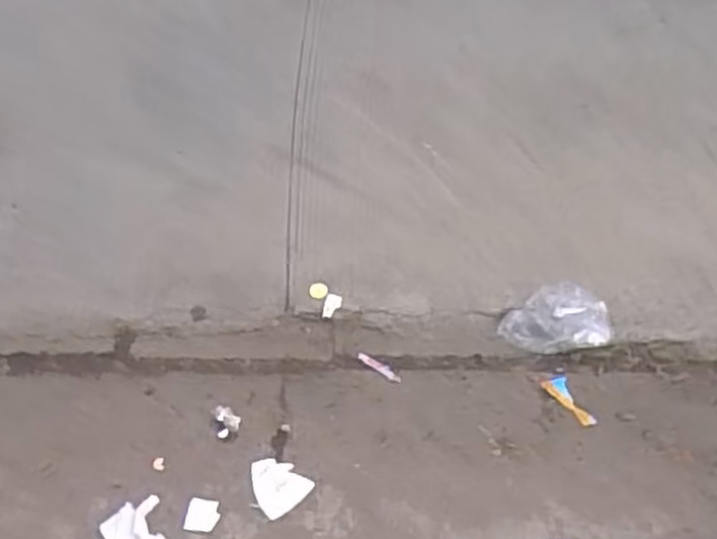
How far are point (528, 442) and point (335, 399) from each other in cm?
43.5

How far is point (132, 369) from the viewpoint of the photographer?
190.6cm

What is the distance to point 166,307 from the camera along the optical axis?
2.093m

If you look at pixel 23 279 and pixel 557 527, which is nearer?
pixel 557 527

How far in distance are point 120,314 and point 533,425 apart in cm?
108.6

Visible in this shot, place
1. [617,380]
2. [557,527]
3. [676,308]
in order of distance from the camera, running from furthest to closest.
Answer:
[676,308]
[617,380]
[557,527]

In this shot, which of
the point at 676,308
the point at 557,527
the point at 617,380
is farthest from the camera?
the point at 676,308

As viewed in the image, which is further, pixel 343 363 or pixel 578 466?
pixel 343 363

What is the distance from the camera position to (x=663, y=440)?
64.71 inches

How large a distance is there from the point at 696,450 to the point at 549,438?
0.281 metres

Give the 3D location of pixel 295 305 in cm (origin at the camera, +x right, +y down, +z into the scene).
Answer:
(-16.5, 9.4, 210.1)

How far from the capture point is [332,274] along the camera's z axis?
216.0 centimetres

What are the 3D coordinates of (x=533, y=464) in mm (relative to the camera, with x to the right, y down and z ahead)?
(362, 405, 1689)

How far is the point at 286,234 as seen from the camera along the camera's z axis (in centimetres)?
221.2

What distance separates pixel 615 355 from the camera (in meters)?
1.881

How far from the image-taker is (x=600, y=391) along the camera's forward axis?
1774 mm

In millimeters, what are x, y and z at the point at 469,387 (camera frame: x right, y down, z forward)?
(252, 269, 1854)

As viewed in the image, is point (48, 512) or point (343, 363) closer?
point (48, 512)

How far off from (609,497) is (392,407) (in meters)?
0.501

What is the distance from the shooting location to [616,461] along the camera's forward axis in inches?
64.98

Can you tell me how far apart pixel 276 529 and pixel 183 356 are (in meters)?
0.571

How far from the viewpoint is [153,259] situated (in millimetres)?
2176

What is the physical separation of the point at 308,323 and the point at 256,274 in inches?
9.31
